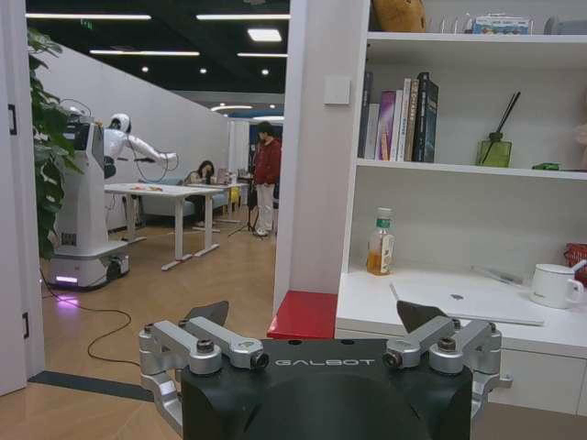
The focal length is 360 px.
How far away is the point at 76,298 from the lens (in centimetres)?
258.6

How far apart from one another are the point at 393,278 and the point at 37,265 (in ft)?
4.80

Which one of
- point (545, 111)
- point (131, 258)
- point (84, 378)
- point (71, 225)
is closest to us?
point (545, 111)

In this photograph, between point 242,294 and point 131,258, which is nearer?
point 242,294

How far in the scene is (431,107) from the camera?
105.6 centimetres

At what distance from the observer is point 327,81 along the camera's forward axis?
47.46 inches

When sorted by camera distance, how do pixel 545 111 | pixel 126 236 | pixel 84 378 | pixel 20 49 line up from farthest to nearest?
pixel 126 236
pixel 84 378
pixel 20 49
pixel 545 111

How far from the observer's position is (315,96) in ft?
4.01

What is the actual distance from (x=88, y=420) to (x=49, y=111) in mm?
1524

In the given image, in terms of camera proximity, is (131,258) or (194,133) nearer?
(131,258)

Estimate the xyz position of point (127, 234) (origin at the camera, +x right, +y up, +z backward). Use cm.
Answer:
(-202.1, -10.2, -436.9)

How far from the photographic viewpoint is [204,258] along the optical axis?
3868 millimetres

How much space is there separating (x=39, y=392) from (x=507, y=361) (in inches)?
70.17

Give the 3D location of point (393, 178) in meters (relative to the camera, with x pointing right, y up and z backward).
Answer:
(0.333, 0.160, -1.218)

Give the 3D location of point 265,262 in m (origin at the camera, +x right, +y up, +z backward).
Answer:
(-0.311, -0.390, -3.834)

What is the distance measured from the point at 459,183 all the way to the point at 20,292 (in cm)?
182.1

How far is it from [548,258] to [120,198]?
4786mm

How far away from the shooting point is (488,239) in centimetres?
119.9

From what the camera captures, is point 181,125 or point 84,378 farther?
point 181,125

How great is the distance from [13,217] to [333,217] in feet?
4.29

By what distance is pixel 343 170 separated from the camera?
124.0 cm

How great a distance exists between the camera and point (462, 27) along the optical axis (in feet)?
3.37

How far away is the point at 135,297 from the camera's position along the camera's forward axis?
2.69m
